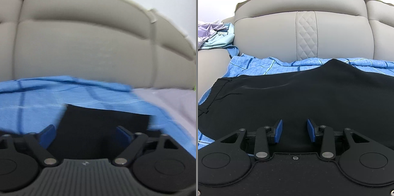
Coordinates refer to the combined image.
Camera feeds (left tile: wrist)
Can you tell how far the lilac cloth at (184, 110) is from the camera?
approximately 0.455 meters
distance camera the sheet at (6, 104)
approximately 0.234 meters
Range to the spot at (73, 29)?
approximately 0.383 meters
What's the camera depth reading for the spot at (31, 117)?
approximately 0.214 meters
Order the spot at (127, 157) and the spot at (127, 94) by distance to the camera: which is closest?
the spot at (127, 157)
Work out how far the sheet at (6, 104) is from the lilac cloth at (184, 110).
approximately 0.657 meters
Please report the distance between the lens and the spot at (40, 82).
approximately 0.342 meters
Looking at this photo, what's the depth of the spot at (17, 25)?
approximately 0.321 meters
